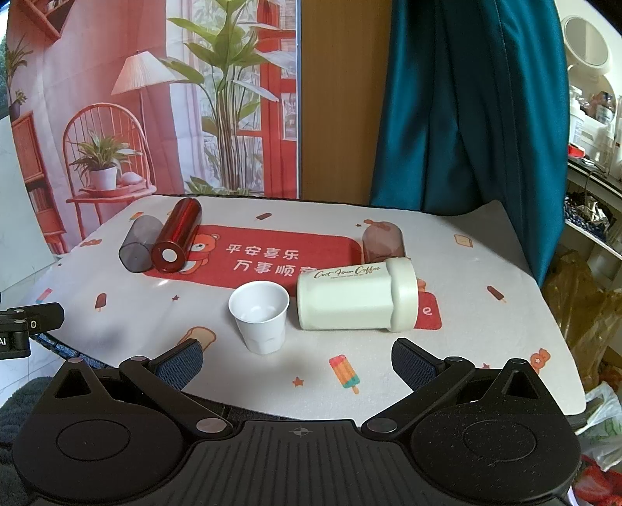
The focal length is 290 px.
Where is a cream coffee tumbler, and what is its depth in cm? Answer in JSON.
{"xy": [356, 296], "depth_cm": 31.2}
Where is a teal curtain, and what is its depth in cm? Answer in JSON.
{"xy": [459, 105], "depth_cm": 40.4}
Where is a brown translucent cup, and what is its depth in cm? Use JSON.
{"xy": [383, 241], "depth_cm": 43.0}
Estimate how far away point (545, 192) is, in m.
0.34
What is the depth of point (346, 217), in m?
0.60
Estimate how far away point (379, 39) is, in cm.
44.9
